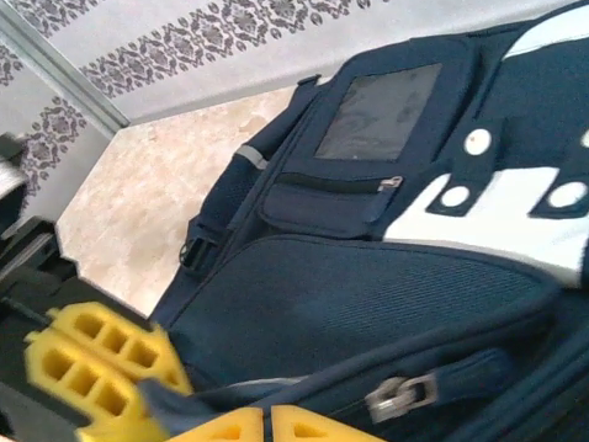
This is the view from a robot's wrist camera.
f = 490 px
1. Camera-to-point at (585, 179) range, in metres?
0.206 m.
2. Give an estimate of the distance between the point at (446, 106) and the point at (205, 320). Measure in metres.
0.199 m.
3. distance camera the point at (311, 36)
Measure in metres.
0.561 m.
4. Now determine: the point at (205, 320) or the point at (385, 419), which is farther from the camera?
The point at (205, 320).
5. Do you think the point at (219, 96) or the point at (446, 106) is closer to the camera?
The point at (446, 106).
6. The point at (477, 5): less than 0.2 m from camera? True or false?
False.
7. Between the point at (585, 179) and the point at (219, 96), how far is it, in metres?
0.566 m.
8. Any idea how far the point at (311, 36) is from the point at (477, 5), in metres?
0.179 m.
